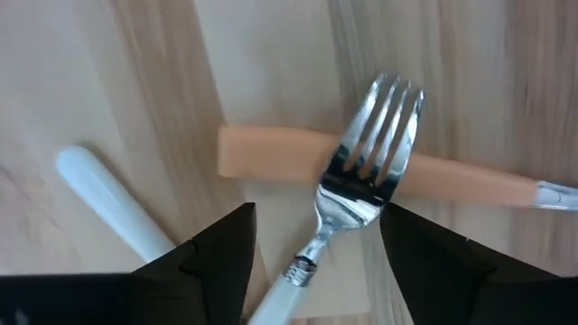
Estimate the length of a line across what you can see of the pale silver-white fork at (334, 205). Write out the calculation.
Physical size ≈ 2.0 cm
Opposite edges: (315, 195), (366, 224)
Size in pixels = √((366 - 315)² + (224 - 195)²) = 59 px
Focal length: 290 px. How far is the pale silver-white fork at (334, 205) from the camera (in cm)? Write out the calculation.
Depth = focal length · physical size / size in pixels = 290 · 2.0 / 59 = 9.8 cm
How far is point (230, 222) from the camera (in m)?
0.09
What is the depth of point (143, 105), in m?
0.11
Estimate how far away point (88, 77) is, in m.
0.11
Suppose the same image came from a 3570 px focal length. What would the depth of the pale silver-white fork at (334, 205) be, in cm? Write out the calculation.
Depth = focal length · physical size / size in pixels = 3570 · 2.0 / 59 = 121.0 cm
